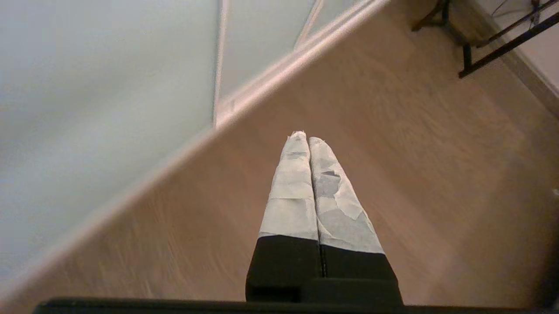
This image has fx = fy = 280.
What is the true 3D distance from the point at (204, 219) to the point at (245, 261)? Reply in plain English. Just about 17.9 centimeters.
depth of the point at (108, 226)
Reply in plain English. The point at (108, 226) sits about 75.2 centimeters away.
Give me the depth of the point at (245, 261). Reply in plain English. 85.4 centimeters from the camera.
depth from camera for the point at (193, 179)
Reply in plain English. Roughly 87.8 centimeters.
